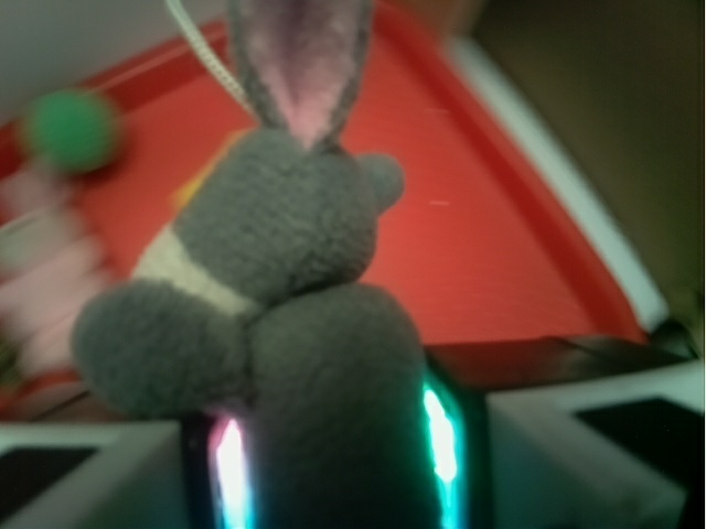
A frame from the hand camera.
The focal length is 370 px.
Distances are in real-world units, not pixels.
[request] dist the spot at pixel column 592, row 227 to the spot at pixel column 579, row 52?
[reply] 100 mm
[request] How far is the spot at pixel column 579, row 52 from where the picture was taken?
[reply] 173 mm
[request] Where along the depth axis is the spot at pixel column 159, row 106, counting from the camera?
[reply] 196 mm
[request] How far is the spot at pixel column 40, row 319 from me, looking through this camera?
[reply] 146 mm
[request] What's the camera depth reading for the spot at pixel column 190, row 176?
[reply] 190 mm
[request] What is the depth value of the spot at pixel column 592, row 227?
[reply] 214 mm
